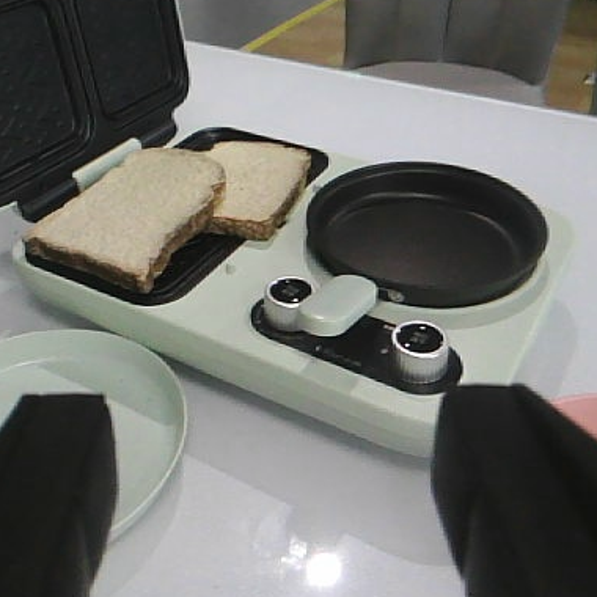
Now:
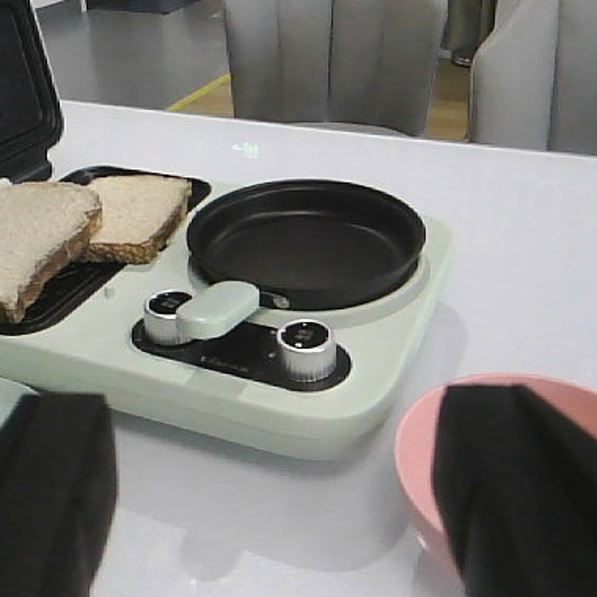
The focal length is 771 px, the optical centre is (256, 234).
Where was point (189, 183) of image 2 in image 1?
[308, 154]
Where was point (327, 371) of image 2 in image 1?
[438, 375]
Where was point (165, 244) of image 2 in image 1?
[284, 220]
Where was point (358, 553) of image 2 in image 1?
hidden
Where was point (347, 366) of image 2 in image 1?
[459, 371]
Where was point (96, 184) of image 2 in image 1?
[219, 150]
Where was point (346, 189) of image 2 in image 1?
[468, 176]
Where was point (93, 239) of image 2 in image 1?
[216, 212]
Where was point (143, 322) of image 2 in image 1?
[263, 305]
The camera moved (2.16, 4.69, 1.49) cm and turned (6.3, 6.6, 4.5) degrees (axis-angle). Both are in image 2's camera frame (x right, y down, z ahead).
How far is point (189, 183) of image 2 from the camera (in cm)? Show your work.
In image 1: (308, 154)
Lens distortion: small
Without the rotation = (308, 154) rotated by (-6.3, -6.6, -4.5) degrees = (216, 239)
Disparity in y = 239 − 183 = 56 px
Pixels from centre = 239 − 234 = 5 px
Depth = (focal length × move down − pixels from centre × move ahead) ÷ disparity = (771 × 4.69 − 5 × 1.49) ÷ 56 = (3615.99 − 7.45) ÷ 56 = 3608.54 ÷ 56 = 64.4 cm
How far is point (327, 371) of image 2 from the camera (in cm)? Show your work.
In image 1: (438, 375)
Lens distortion: small
Without the rotation = (438, 375) rotated by (-6.3, -6.6, -4.5) degrees = (364, 449)
Disparity in y = 449 − 371 = 78 px
Pixels from centre = 449 − 234 = 215 px
Depth = (focal length × move down − pixels from centre × move ahead) ÷ disparity = (771 × 4.69 − 215 × 1.49) ÷ 78 = (3615.99 − 320.35) ÷ 78 = 3295.64 ÷ 78 = 42.3 cm
